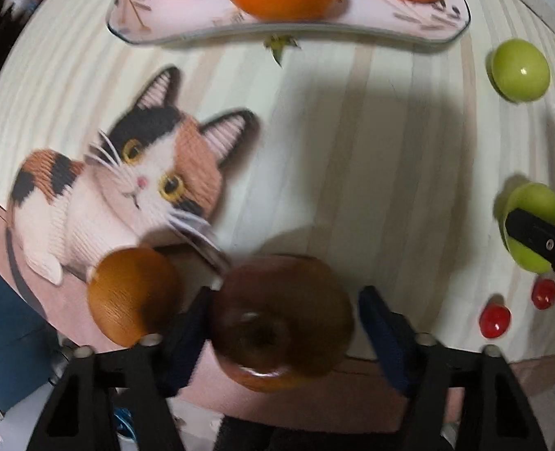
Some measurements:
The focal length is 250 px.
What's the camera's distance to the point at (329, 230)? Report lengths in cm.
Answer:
Somewhere near 13.3 centimetres.
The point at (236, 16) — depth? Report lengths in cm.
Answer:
It's 12.0 centimetres away.
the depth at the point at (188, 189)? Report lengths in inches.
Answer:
Approximately 5.4 inches.
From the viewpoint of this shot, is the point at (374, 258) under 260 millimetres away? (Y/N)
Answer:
Y
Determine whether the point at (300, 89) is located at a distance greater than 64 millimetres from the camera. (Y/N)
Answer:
Y
